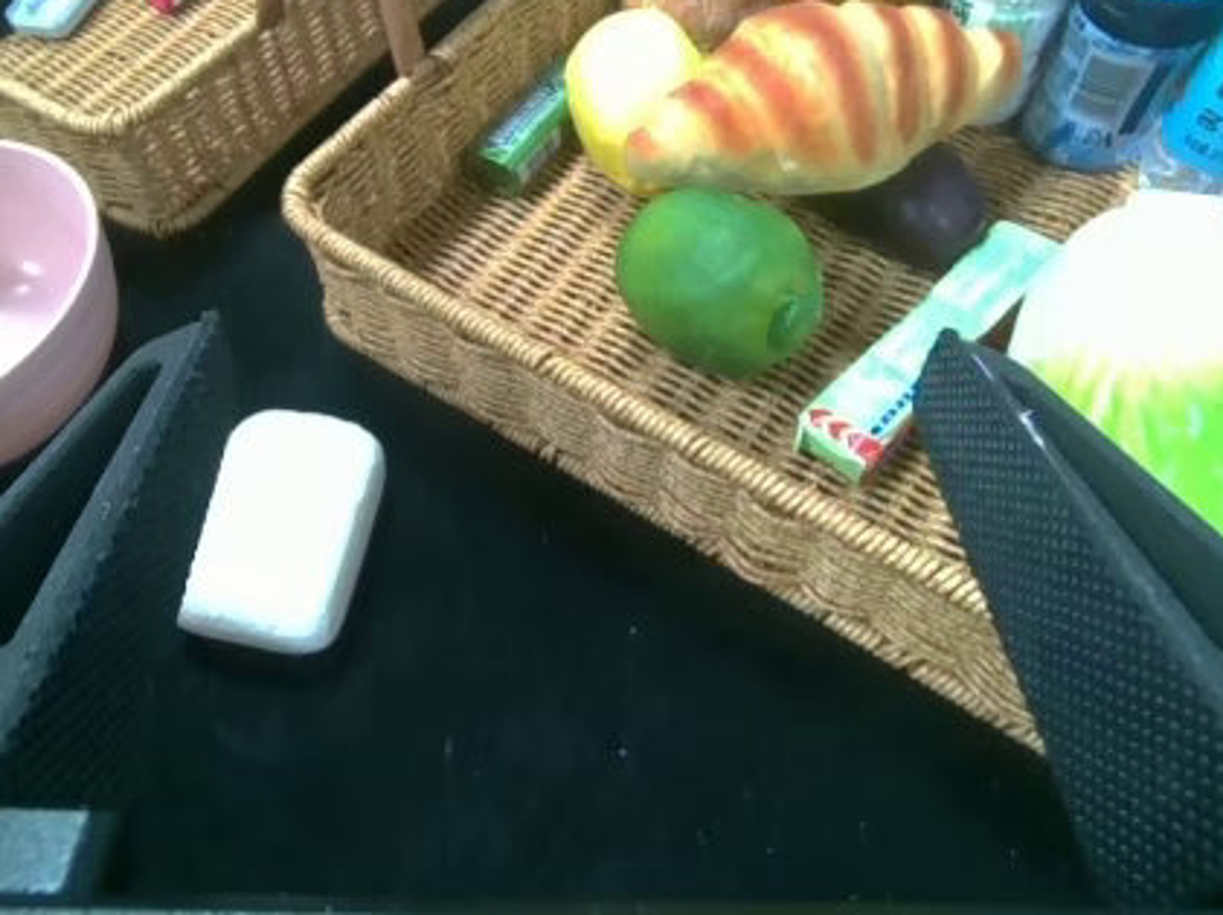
Is the striped golden-brown croissant wider than 5 cm in width? yes
in this photo, which way does the soap bar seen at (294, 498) have to slide to end up at the striped golden-brown croissant: right or left? right
To put the soap bar at the striped golden-brown croissant, which way in the frame must it move? Answer with up or down. up
